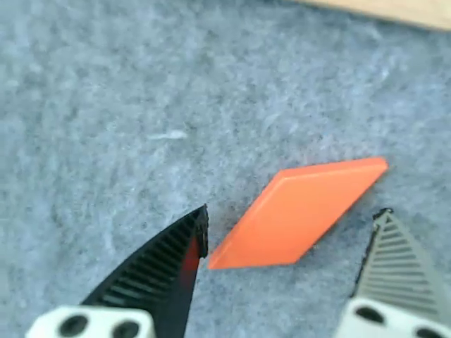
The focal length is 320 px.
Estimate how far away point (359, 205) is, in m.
0.117
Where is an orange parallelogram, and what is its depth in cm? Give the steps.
Position in the image: (304, 200)
Edges: (267, 185), (320, 236)
Span in the image = √((320 − 267)² + (236 − 185)²) = 74 px
Real span ≈ 2.6 cm
Depth = focal length × real span ÷ span in the image = 320 × 2.6 ÷ 74 = 11.2 cm
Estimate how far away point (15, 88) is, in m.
0.114
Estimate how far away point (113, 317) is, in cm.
7.3
